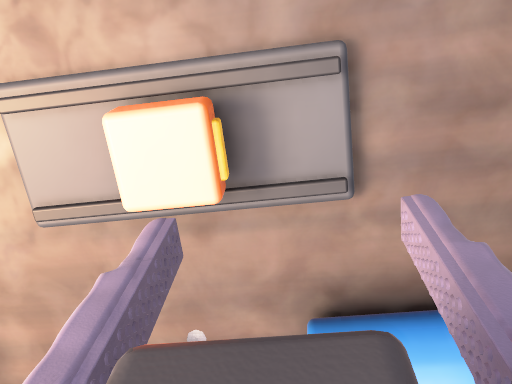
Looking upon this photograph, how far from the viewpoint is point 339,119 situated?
27.6 centimetres

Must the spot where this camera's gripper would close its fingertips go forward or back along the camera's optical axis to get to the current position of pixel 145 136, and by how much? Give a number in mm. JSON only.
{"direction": "forward", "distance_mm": 82}

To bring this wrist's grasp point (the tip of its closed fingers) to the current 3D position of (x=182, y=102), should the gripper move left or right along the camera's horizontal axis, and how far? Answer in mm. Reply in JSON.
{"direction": "left", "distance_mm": 52}

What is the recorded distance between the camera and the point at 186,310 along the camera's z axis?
348mm

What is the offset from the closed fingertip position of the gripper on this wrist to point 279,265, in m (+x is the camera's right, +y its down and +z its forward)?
(0.005, 0.040, 0.161)

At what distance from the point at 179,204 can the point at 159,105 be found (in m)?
0.057

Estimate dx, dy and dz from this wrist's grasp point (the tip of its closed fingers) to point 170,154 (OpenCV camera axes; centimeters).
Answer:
(-5.9, -3.4, 8.5)

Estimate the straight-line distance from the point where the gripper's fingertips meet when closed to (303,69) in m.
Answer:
0.126

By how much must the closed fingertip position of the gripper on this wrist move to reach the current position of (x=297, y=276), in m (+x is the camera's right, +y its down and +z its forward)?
(0.019, 0.048, 0.163)

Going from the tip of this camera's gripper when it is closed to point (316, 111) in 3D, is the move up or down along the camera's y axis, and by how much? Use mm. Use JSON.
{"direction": "up", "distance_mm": 62}

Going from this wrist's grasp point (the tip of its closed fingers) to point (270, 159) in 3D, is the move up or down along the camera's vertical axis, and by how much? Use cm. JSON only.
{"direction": "up", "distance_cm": 3.4}

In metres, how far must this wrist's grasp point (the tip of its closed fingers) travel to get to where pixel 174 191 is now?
0.110

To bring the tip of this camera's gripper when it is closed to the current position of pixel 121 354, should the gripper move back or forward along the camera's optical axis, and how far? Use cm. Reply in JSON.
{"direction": "back", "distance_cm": 5.7}

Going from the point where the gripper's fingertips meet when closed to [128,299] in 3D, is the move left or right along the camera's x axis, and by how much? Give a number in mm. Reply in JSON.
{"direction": "left", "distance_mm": 45}

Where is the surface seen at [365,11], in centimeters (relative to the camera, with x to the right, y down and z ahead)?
(6.3, -10.5, 26.4)

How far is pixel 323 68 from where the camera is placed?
26.0cm

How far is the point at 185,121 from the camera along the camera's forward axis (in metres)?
0.245

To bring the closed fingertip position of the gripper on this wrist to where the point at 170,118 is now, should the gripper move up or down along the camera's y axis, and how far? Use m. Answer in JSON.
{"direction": "up", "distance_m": 0.053}

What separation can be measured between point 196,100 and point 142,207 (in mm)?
70

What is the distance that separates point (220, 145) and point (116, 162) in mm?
59
